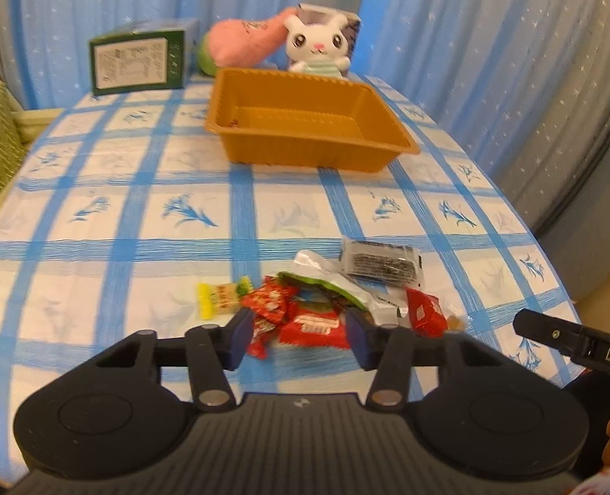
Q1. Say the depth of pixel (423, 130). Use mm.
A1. 551

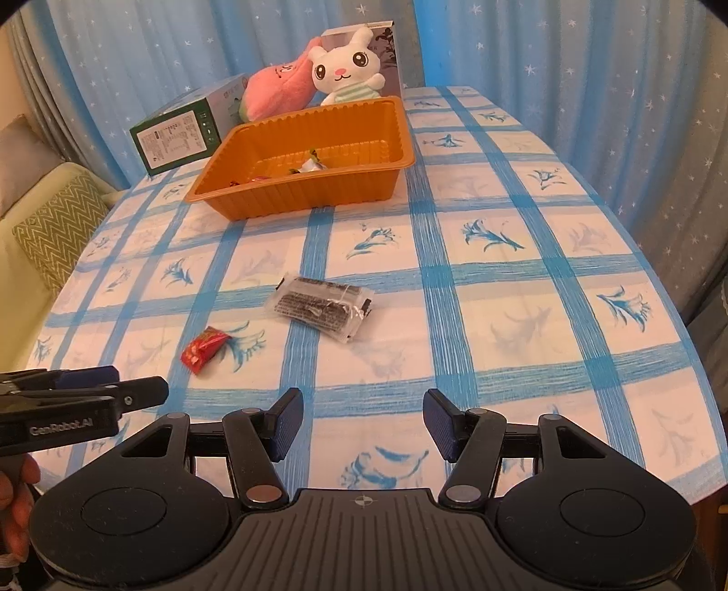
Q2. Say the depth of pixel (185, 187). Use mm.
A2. 514

